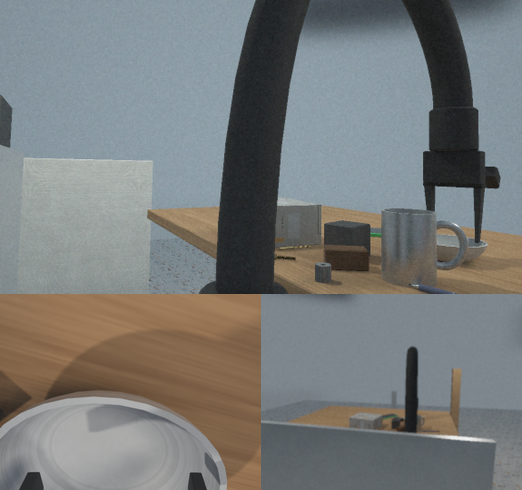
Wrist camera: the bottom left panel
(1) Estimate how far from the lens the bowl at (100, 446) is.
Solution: The camera is 163 millimetres from the bowl at (100, 446).
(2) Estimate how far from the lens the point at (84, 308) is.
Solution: The camera is 125 millimetres from the point at (84, 308).
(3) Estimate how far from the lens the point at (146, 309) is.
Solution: The camera is 124 millimetres from the point at (146, 309).
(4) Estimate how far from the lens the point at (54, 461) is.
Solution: The camera is 169 millimetres from the point at (54, 461).
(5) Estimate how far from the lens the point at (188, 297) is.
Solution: The camera is 121 millimetres from the point at (188, 297).
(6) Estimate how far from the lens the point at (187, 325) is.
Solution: The camera is 128 millimetres from the point at (187, 325).
